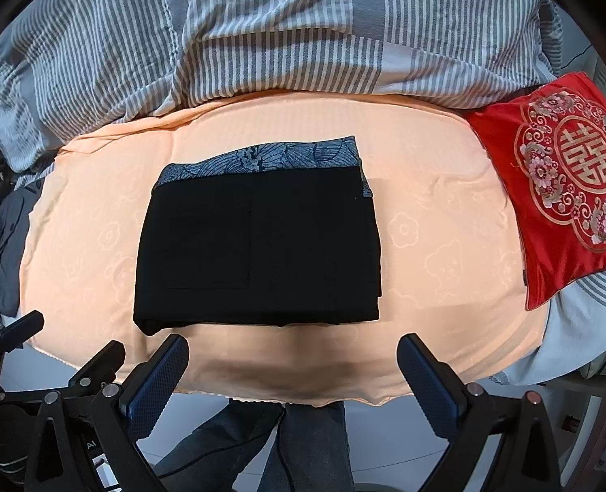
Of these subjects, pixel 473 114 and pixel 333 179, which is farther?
pixel 473 114

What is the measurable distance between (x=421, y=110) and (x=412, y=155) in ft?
0.452

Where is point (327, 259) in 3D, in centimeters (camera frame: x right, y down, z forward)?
(2.3, 1.3, 23.8)

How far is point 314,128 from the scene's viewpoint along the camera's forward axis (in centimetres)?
38.0

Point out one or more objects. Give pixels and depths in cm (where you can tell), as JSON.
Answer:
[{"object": "cushion", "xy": [562, 192]}, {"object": "towel", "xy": [440, 248], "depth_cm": 31.0}, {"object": "bunched quilt", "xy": [278, 42]}]

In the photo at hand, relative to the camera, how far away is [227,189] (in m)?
0.254

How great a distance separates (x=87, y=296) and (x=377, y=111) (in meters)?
0.598

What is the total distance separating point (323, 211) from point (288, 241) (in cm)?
4.6

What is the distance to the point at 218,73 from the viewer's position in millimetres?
338

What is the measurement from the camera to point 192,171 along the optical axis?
10.06 inches

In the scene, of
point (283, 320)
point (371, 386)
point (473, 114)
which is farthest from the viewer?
point (473, 114)

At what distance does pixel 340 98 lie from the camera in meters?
0.399

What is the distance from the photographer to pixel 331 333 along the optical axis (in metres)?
0.289

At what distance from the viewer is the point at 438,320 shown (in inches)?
11.41

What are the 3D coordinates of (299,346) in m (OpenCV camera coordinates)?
(-0.004, 0.122, 0.287)

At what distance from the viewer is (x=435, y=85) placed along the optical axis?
33.8 cm

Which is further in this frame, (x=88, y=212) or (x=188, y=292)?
(x=88, y=212)

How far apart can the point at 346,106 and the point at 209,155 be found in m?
0.254
